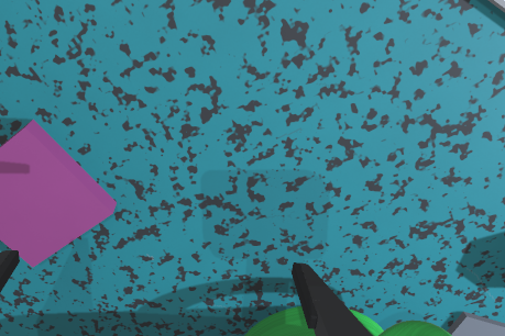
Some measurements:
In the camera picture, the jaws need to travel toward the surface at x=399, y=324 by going down.
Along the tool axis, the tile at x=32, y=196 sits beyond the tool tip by 6.0 cm.
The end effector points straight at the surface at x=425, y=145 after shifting 11.4 cm to the right and 1.4 cm up.
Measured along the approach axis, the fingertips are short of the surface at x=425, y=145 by 6.4 cm.
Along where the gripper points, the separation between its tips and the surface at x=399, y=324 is 4.9 cm.
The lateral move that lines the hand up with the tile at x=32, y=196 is 6.4 cm to the left.
